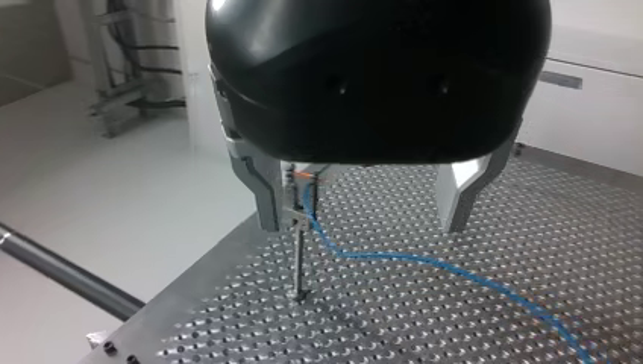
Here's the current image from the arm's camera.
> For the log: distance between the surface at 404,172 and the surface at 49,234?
1.39 m
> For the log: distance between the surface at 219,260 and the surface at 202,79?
1.38 m
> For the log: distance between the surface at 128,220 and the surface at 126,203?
0.10 m
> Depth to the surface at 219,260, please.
Close to 0.56 m.
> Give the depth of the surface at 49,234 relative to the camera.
1.59 m, roughly.
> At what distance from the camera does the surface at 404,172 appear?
I'd estimate 0.74 m.
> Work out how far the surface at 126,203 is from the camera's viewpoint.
Roughly 1.74 m from the viewpoint.
